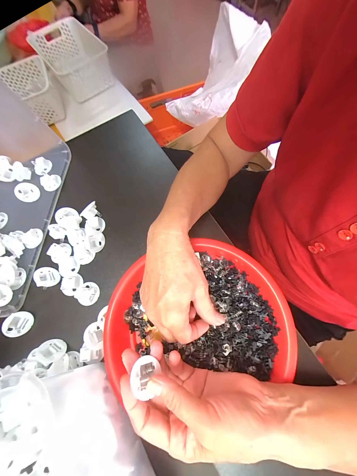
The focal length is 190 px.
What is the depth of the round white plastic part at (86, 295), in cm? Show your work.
Edge pixels: (79, 302), (97, 285)
Real size ≈ 3.7 cm
Apparent size = sqrt((97 - 79)^2 + (302 - 285)^2) = 25 px
Depth = focal length * real size / apparent size = 190 * 3.7 / 25 = 28.1 cm
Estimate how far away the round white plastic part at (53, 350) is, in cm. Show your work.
Edge pixels: (37, 361), (65, 342)
Real size ≈ 4.4 cm
Apparent size = sqrt((65 - 37)^2 + (361 - 342)^2) = 34 px
Depth = focal length * real size / apparent size = 190 * 4.4 / 34 = 24.6 cm
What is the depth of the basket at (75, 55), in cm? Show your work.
Edge pixels: (51, 23), (104, 90)
Real size ≈ 35.4 cm
Apparent size = sqrt((104 - 51)^2 + (90 - 23)^2) = 85 px
Depth = focal length * real size / apparent size = 190 * 35.4 / 85 = 79.1 cm
